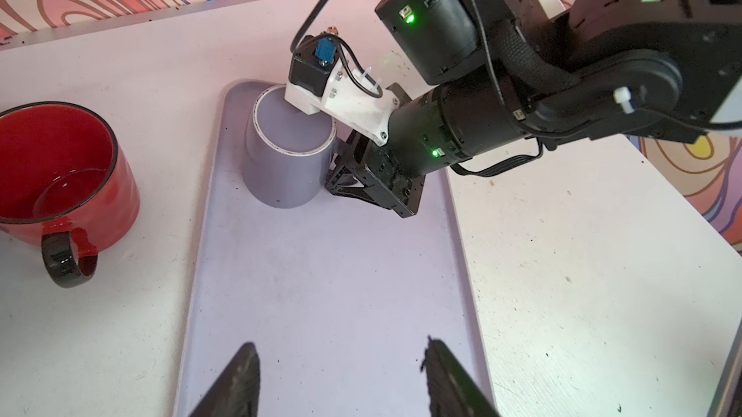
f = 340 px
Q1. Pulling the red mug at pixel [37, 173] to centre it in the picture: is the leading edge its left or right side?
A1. right

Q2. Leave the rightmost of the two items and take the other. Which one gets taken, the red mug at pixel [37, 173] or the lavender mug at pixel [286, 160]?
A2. the red mug

